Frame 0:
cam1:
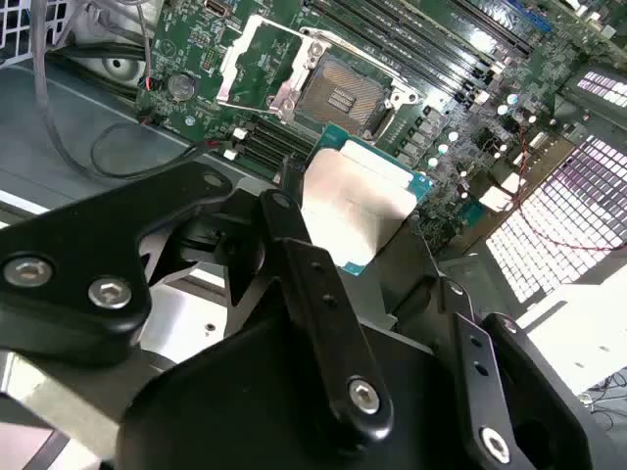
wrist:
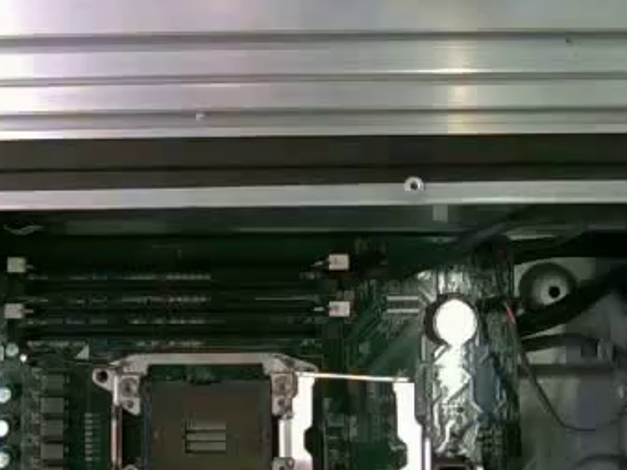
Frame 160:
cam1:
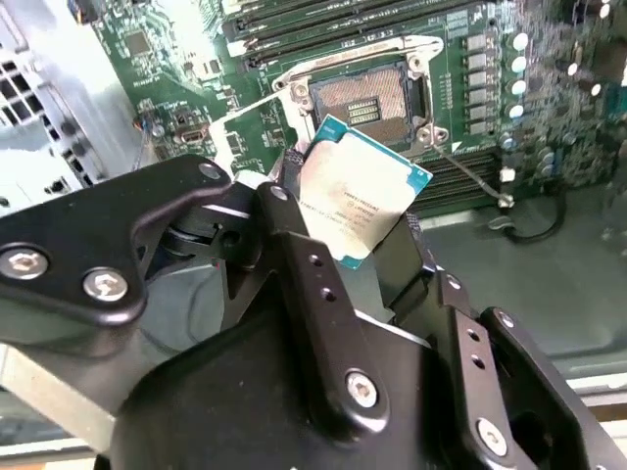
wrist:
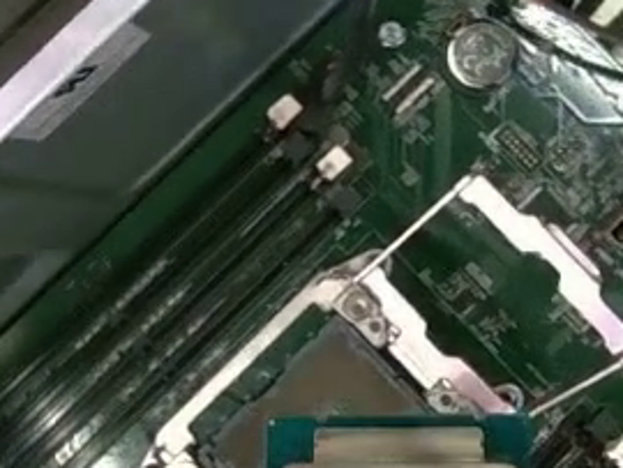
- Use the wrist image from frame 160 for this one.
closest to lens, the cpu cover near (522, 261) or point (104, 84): point (104, 84)
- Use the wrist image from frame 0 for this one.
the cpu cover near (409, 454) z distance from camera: 13.3 inches
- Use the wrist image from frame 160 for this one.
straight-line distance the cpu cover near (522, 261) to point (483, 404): 1.7 inches
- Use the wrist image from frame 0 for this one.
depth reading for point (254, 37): 14.8 inches
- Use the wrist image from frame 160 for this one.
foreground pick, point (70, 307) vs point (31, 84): point (31, 84)
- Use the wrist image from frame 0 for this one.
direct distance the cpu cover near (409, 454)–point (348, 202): 7.2 inches
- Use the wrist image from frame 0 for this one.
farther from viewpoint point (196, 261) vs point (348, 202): point (196, 261)
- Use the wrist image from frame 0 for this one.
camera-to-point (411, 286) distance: 13.7 inches
